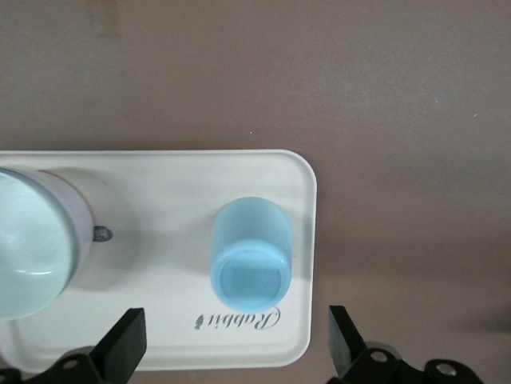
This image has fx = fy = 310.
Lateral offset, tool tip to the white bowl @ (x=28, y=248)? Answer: 192 mm left
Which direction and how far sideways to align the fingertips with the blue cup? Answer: 5 mm right
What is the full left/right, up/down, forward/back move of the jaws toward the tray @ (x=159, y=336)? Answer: 91 mm left, 94 mm down, 142 mm forward
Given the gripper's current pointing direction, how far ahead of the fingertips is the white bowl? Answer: 106 mm
